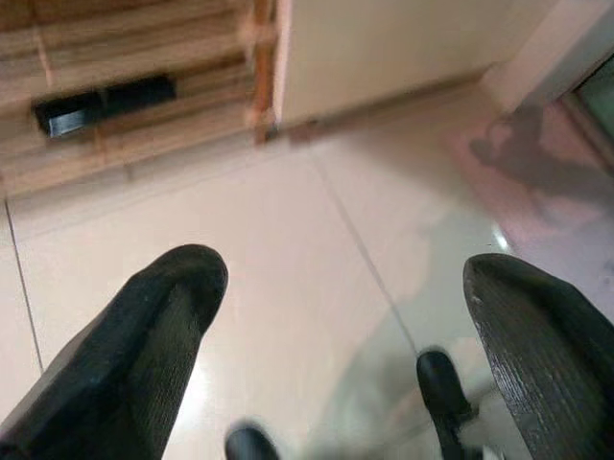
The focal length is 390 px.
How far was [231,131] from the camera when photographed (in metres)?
0.766

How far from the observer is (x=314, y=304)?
2.270 feet

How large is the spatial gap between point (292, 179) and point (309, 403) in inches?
15.96

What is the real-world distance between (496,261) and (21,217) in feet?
2.587

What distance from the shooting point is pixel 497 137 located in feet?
2.866

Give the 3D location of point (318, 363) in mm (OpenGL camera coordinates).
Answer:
(12, -226, -659)

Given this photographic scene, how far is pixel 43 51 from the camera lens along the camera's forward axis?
0.509 m

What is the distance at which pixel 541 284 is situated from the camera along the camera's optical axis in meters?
0.074

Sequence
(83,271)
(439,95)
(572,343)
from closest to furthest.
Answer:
(572,343) < (83,271) < (439,95)

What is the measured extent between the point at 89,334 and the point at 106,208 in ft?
2.332

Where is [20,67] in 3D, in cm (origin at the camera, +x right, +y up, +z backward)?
(-37.7, 21.1, -50.8)

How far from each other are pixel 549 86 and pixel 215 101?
0.775 m

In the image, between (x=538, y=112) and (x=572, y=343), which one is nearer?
(x=572, y=343)

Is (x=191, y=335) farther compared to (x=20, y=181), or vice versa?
(x=20, y=181)

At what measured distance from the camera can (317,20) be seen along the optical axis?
1.720 ft

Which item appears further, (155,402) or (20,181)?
(20,181)

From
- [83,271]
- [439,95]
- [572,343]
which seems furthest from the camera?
[439,95]

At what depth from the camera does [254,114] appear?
30.78 inches

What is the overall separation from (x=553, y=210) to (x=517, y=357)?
905 mm

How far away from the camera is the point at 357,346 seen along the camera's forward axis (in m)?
0.676

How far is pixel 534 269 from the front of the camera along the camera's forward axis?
0.081 m

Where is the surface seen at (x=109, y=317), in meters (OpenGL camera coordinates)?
(-0.033, -0.015, -0.065)

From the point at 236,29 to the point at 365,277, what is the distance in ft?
1.502
